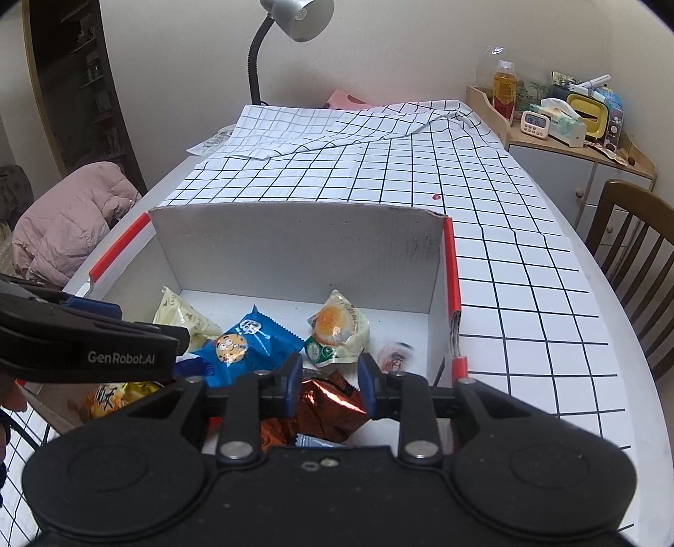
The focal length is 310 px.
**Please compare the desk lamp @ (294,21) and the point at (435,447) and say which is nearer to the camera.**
point at (435,447)

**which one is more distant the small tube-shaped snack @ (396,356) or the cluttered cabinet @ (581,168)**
cluttered cabinet

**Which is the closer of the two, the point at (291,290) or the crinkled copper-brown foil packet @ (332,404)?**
crinkled copper-brown foil packet @ (332,404)

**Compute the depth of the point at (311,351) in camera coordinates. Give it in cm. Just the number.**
24.8

